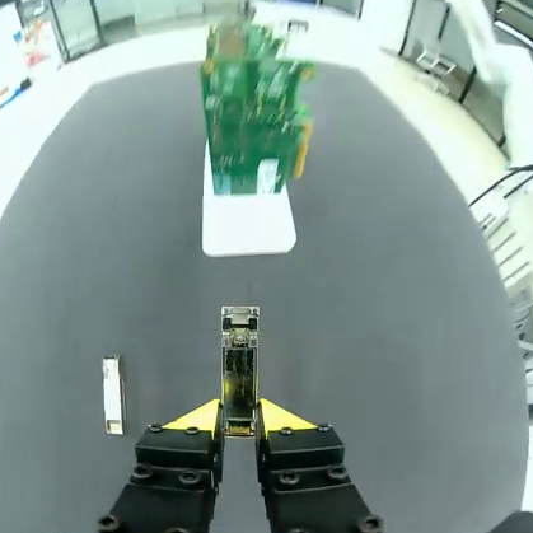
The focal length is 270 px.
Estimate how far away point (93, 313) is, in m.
0.205
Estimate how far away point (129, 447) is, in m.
0.166
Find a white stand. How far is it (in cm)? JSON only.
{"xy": [242, 224], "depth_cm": 23.5}
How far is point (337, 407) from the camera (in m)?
0.181
